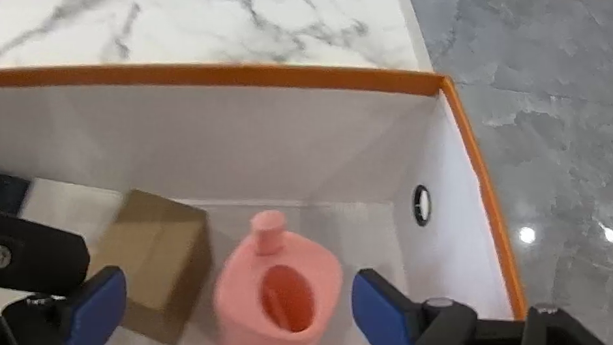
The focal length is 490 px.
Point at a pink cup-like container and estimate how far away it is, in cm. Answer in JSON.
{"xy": [281, 302], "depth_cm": 21.7}
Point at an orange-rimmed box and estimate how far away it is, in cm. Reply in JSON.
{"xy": [170, 77], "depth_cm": 23.0}
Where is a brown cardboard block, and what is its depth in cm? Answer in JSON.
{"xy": [157, 263], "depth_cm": 22.8}
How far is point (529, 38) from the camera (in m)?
1.134
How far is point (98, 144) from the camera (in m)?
0.267
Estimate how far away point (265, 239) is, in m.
0.214
